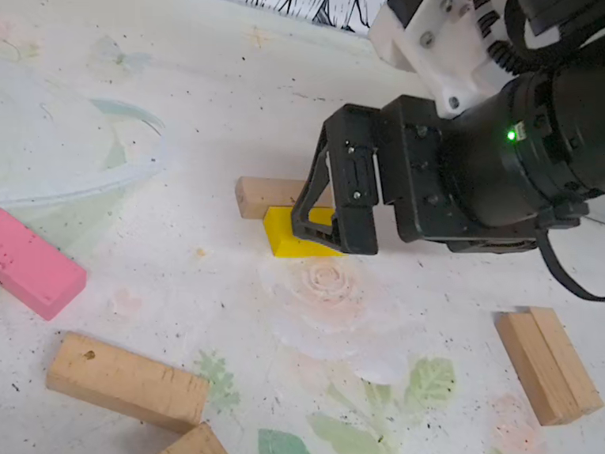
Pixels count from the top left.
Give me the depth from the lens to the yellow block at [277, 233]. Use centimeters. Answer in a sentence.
The yellow block at [277, 233] is at a depth of 35.8 cm.
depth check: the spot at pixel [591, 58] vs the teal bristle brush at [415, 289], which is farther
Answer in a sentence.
I don't see the teal bristle brush anywhere in the frame.
